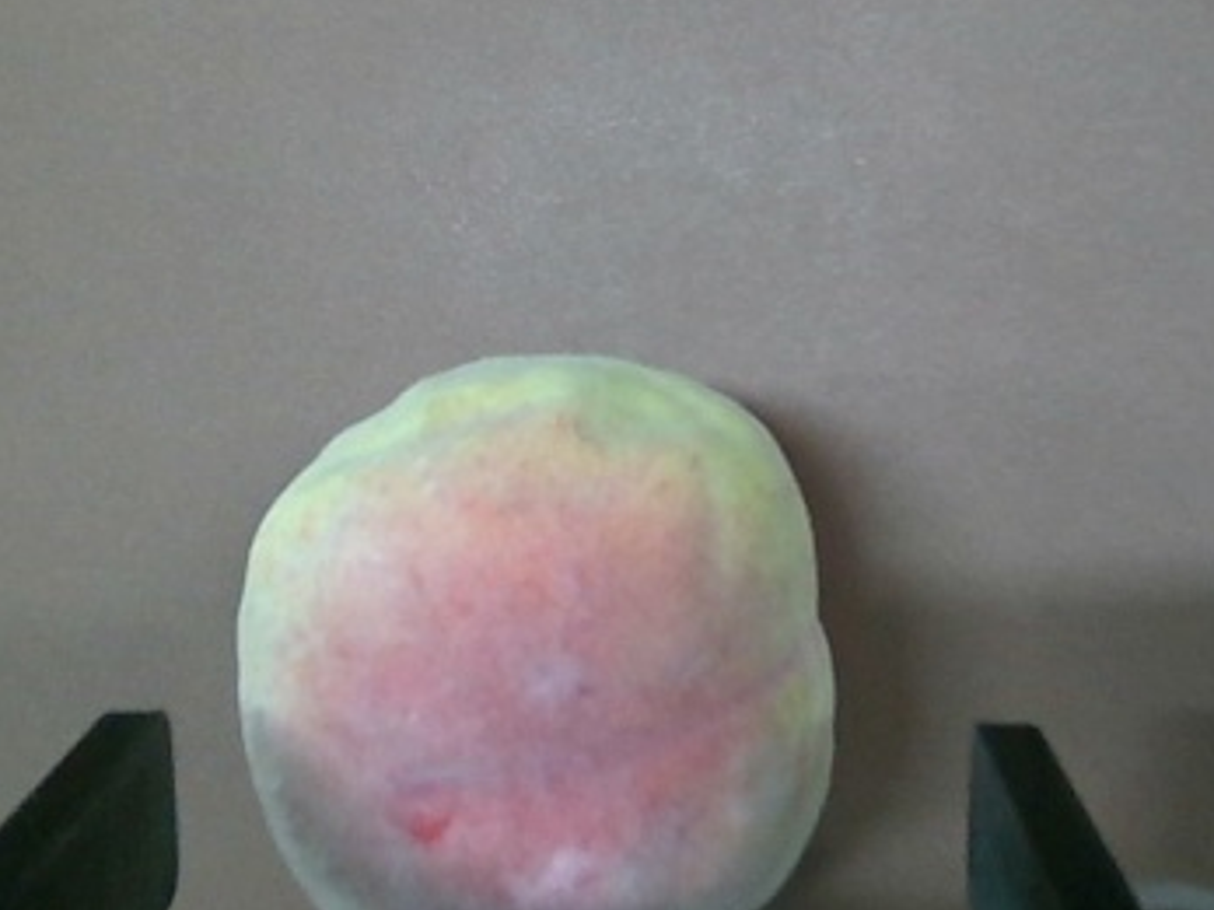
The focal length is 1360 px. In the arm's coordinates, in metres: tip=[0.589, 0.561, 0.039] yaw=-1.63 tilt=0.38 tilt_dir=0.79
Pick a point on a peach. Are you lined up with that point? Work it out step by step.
Peach: pixel (540, 677)
Where the gripper would land: (584, 750)
Error right in the image ≈ 0.004 m
Error up in the image ≈ 0.013 m
Image right, in the arm's axes = (cos(yaw), sin(yaw)) = (cos(-1.63), sin(-1.63)) = (-0.059, -0.998)
Image up, in the arm's axes = (-sin(yaw), cos(yaw)) = (0.998, -0.059)
Move = error right × image right + error up × image up = 0.004 × (-0.059, -0.998) + 0.013 × (0.998, -0.059) = (0.013, -0.005) m
Target = tip + move = (0.589, 0.561) + (0.013, -0.005) = (0.602, 0.556) m
Distance to move = √(0.013² + (-0.005)²) = 0.014 m
Lined up (within 0.02 m)? 0.014 < 0.02, so yes
